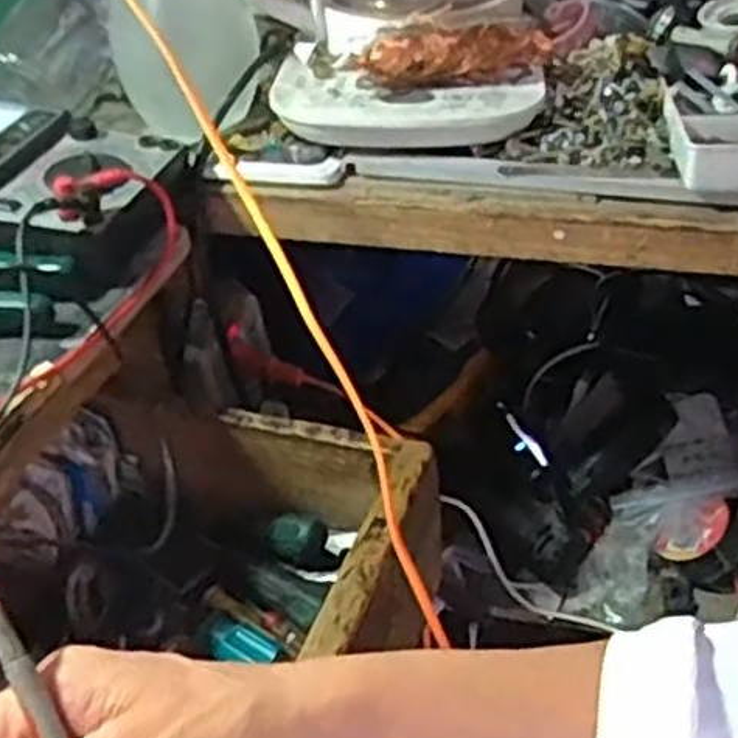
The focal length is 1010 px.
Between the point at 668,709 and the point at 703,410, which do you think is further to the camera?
the point at 703,410

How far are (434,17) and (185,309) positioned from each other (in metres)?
0.246

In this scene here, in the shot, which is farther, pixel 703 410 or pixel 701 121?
pixel 703 410

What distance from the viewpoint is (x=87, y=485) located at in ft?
2.074

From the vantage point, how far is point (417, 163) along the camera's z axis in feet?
1.965

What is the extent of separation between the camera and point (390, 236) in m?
0.607

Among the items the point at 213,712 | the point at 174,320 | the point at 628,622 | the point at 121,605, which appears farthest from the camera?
the point at 628,622

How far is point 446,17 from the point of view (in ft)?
2.019

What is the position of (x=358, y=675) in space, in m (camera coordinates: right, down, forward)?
(-0.003, 0.120, 0.402)

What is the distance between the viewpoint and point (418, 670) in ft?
1.346

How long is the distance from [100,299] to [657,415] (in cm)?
50.8

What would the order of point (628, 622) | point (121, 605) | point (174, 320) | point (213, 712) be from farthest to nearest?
point (628, 622) > point (174, 320) > point (121, 605) > point (213, 712)

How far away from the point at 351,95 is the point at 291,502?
0.246 meters

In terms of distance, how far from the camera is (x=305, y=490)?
60.4cm

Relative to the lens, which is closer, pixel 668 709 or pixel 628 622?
pixel 668 709

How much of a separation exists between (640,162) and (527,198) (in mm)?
70

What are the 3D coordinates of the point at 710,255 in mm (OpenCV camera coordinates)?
(189, -63, 543)

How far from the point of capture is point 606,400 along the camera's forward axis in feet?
2.909

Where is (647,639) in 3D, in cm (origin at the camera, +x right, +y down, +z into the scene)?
(11.9, 11.6, 42.4)

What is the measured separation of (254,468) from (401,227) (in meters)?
0.166

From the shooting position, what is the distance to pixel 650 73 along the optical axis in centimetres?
61.3

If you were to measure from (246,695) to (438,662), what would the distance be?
80 millimetres

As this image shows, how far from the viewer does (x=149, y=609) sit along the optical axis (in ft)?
1.984
